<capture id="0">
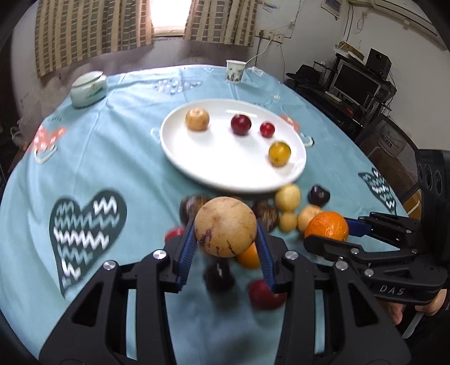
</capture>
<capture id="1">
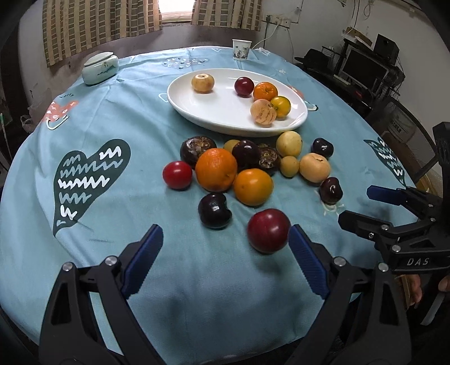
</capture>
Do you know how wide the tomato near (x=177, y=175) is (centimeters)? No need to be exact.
3
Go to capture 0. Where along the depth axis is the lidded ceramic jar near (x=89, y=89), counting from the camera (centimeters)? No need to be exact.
33
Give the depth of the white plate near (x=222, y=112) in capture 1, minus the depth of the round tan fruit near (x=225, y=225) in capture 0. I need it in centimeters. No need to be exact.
18
